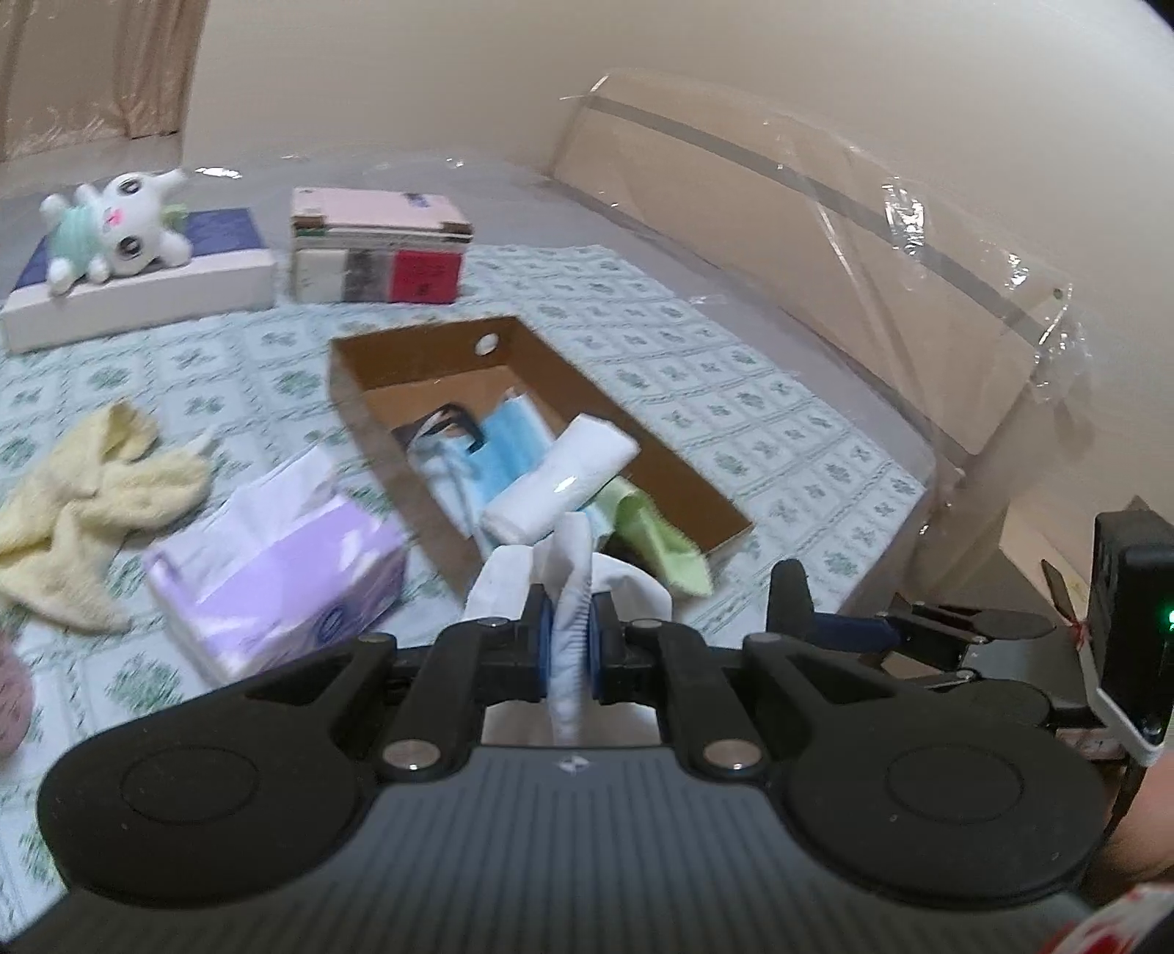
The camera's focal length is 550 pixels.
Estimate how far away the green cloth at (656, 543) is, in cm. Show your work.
Real size ≈ 10.3 cm
Endpoints: (603, 488), (708, 596)
Size in the image = sqrt((708 - 603)^2 + (596 - 488)^2) = 151 px
Distance = focal length * real size / size in the image = 550 * 10.3 / 151 = 37.5 cm
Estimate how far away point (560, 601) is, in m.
0.127
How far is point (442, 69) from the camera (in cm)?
122.7
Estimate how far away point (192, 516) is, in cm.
32.9
